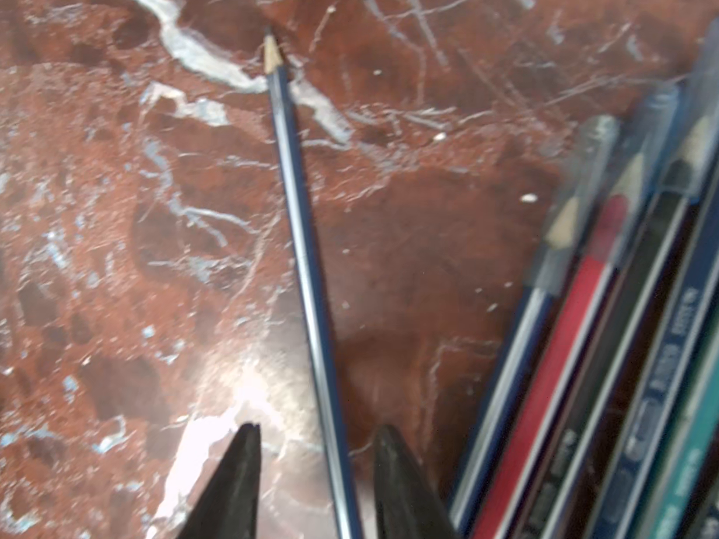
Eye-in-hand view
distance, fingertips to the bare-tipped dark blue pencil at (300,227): 57 millimetres
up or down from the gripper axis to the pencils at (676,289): up
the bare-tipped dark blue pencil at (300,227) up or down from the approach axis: up
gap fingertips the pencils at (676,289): 97 millimetres
